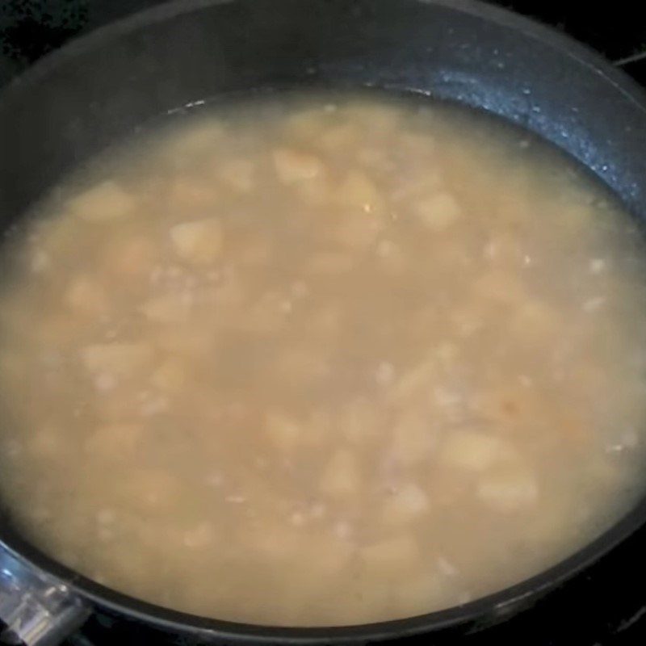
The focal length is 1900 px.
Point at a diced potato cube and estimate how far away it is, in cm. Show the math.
Location: (474, 450)
Endpoints: (440, 449), (515, 451)
Span in the image = sqrt((515 - 440)^2 + (451 - 449)^2) = 75 px
Actual span: about 2.8 cm
Distance = focal length * actual span / span in the image = 1900 * 2.8 / 75 = 70.9 cm
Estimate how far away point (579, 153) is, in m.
0.827
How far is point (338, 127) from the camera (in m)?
0.848
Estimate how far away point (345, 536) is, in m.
0.682
